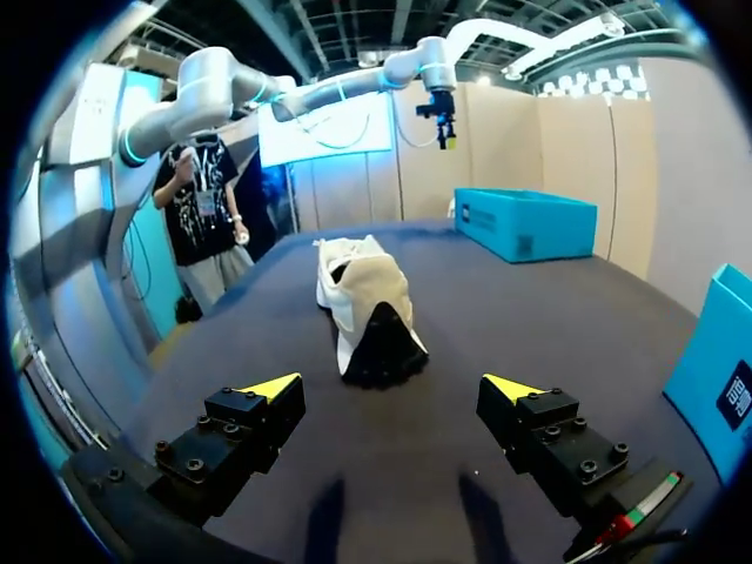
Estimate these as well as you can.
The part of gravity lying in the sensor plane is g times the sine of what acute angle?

About 66 degrees

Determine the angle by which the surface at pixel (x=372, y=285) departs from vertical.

About 24 degrees

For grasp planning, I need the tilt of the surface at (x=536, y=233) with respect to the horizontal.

About 89 degrees

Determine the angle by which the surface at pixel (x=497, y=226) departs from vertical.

About 0 degrees

